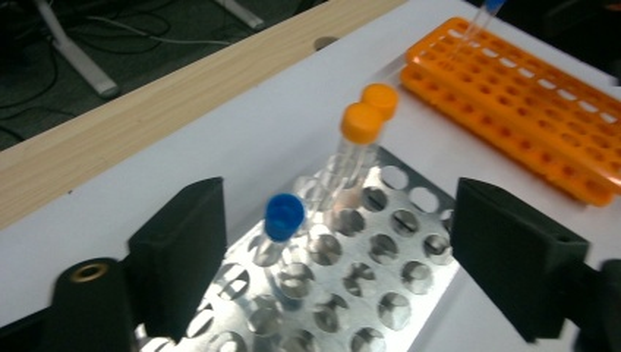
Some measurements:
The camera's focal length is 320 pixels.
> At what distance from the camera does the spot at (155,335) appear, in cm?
6.7cm
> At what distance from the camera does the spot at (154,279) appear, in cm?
6.3cm
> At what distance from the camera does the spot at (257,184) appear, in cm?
28.1cm
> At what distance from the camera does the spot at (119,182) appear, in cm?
26.4cm
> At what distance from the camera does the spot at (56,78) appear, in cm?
119.9cm
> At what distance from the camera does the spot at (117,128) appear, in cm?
32.1cm
